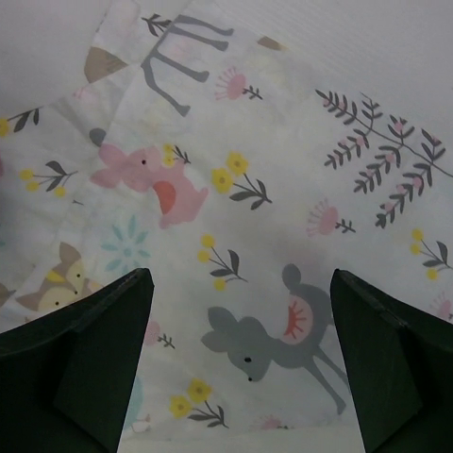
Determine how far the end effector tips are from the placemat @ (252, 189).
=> 9.9 centimeters
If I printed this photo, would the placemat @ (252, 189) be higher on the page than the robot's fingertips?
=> yes
